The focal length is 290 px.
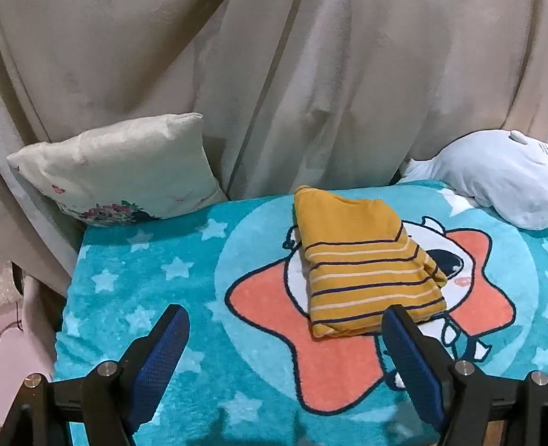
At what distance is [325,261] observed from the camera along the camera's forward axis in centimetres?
42.7

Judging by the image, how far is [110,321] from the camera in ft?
1.380

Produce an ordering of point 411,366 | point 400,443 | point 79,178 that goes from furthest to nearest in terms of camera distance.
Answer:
point 79,178 > point 400,443 > point 411,366

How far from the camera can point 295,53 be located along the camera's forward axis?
0.420m

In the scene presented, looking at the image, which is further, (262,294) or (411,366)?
(262,294)

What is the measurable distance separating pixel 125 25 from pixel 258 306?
19.35 inches

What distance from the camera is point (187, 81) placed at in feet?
1.450

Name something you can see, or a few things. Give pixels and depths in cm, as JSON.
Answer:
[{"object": "small mustard-yellow striped garment", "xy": [362, 270], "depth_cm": 41.6}, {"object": "teal star blanket", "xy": [137, 289], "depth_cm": 46.2}, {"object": "cream pillow", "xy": [118, 171], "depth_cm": 37.6}]

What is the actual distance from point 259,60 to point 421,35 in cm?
28.8

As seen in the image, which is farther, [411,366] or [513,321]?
[513,321]

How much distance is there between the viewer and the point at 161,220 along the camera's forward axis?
564 mm

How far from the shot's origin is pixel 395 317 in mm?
103

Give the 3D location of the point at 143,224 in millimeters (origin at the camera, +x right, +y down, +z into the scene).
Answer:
(-270, 3, 557)

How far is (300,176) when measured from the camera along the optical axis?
0.623 m

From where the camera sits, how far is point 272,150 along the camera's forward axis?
1.818 feet

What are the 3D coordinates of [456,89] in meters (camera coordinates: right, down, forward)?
(0.378, -0.283, 0.471)

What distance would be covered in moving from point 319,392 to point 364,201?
0.347 meters

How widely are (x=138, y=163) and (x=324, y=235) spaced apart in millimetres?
304
